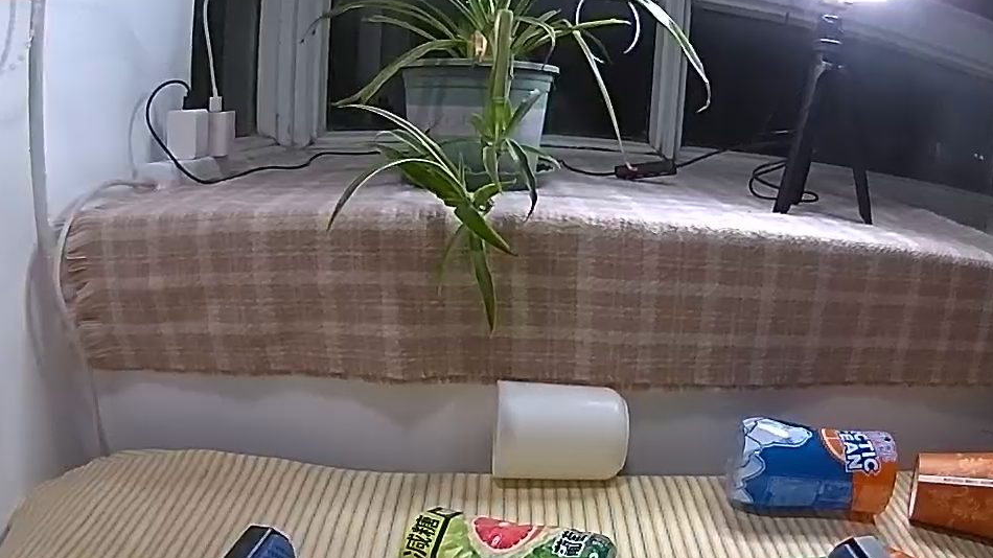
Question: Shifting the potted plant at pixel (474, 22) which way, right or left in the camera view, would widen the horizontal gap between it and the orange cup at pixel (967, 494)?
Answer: left

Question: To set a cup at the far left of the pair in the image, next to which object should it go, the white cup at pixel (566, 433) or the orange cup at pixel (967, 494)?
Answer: the white cup

